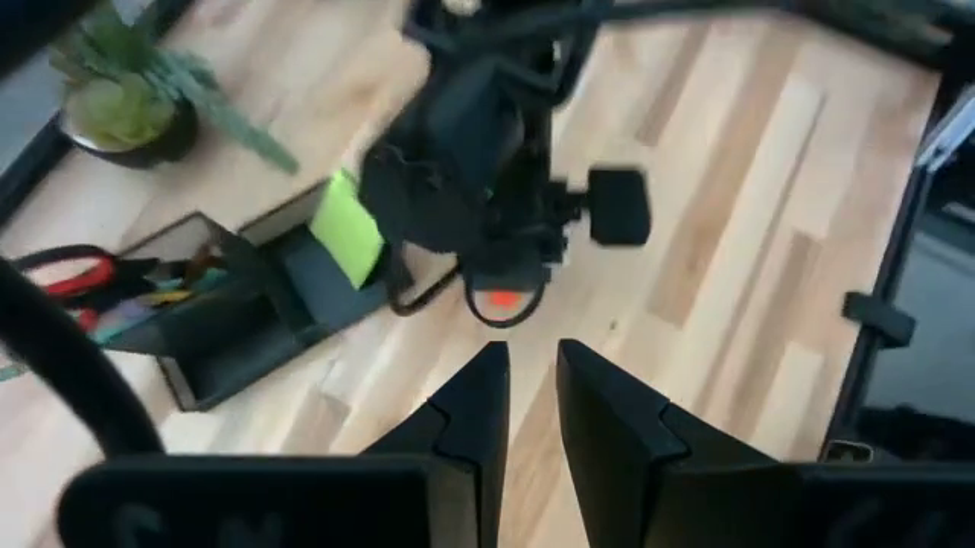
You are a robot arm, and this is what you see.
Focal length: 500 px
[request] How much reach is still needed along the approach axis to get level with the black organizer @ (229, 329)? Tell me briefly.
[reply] Still 26.5 centimeters.
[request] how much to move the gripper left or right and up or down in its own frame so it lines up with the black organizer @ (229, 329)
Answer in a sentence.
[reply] The gripper should go 22.4 centimeters left and 12.0 centimeters down.
